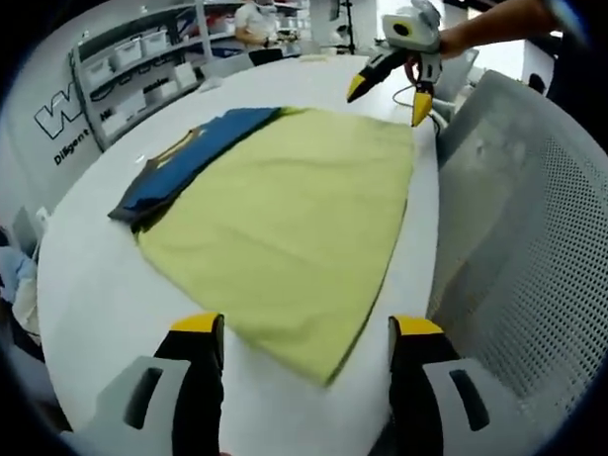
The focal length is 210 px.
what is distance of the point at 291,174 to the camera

0.228 meters or so.

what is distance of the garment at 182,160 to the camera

0.287 meters or so.

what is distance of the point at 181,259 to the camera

0.169 meters or so.

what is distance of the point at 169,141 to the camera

0.381 meters or so.

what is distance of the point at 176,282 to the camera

0.156 meters or so.

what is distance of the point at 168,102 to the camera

1.867 meters or so.

